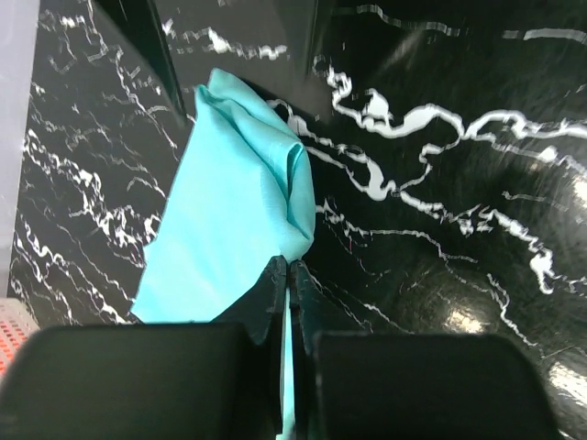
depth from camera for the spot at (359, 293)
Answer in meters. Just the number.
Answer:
0.244
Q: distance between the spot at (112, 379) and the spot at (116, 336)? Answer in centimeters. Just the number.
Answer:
0.4
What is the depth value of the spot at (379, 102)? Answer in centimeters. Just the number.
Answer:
22.6
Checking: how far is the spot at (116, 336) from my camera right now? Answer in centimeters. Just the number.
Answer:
3.4
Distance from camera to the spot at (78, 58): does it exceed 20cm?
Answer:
yes
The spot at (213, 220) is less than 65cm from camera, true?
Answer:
yes
